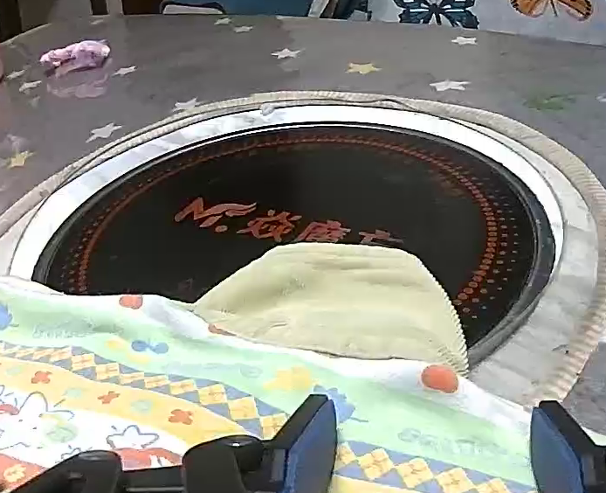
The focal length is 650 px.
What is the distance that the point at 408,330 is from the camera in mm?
202

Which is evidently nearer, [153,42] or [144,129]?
[144,129]

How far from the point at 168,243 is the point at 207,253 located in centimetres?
2.4

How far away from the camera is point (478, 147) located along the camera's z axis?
13.70 inches

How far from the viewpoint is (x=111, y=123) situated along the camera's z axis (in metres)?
0.431

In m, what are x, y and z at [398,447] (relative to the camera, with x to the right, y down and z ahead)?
(0.023, 0.050, 0.156)

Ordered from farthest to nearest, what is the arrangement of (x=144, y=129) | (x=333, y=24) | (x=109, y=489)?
(x=333, y=24)
(x=144, y=129)
(x=109, y=489)

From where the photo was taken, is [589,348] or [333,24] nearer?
[589,348]

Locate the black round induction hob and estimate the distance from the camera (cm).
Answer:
[292, 211], 31.1 cm

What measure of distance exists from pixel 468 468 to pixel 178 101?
0.364m

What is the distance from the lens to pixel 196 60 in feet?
1.761

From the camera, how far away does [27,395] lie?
7.40 inches

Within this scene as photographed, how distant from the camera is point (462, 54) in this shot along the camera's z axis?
480 mm

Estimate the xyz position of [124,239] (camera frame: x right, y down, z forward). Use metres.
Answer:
(-0.088, -0.004, 0.310)

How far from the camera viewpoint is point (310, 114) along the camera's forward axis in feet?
1.343

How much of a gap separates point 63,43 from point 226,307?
0.560 m

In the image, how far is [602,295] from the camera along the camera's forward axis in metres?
0.227

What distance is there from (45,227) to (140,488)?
0.265 meters
